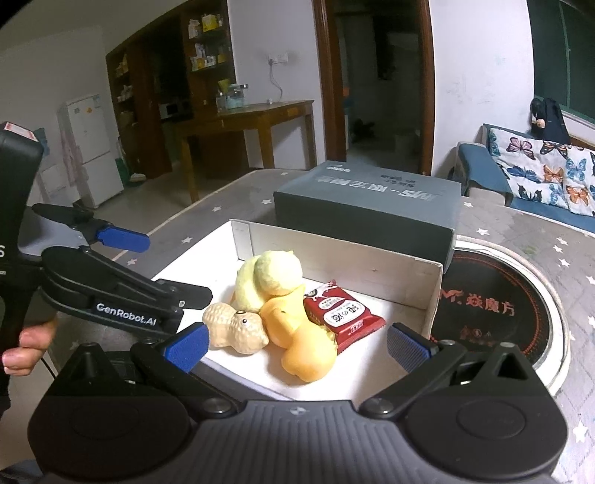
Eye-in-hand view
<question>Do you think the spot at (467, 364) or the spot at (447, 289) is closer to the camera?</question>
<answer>Between the spot at (467, 364) and the spot at (447, 289), the lens is nearest to the spot at (467, 364).</answer>
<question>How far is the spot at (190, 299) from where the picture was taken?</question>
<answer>Looking through the camera, the spot at (190, 299) is about 7.8 inches away.</answer>
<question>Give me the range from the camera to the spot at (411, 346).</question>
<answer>Seen from the camera, the spot at (411, 346) lies at a depth of 3.9 inches.</answer>
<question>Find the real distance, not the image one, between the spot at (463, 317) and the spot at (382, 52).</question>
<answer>The spot at (463, 317) and the spot at (382, 52) are 149.8 inches apart.</answer>
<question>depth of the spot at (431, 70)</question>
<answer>The spot at (431, 70) sits 57.2 inches from the camera.</answer>
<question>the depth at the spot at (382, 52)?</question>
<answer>The distance between the lens and the spot at (382, 52) is 109.6 inches.</answer>
